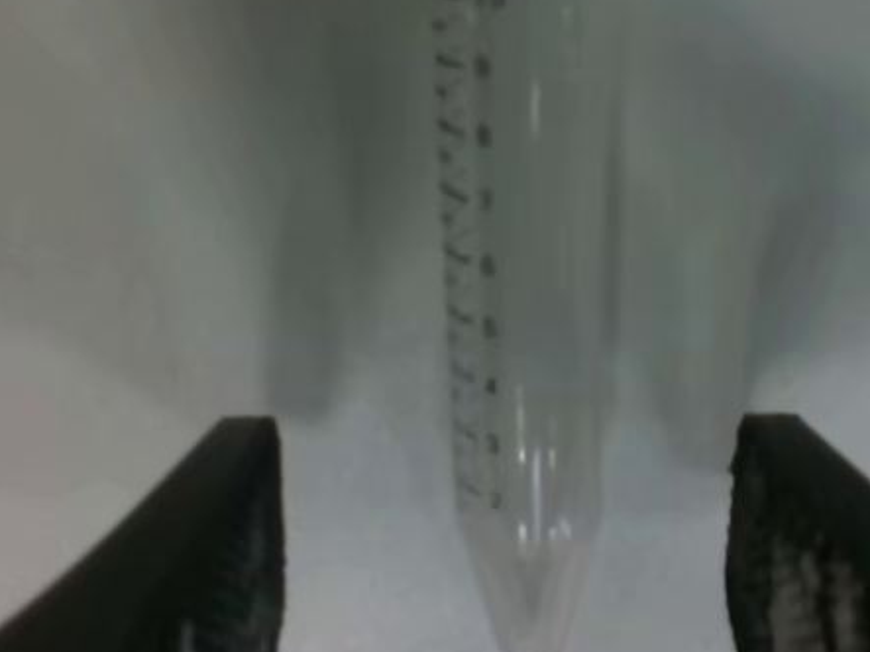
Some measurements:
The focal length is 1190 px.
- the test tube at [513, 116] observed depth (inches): 5.0
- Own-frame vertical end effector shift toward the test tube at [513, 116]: up
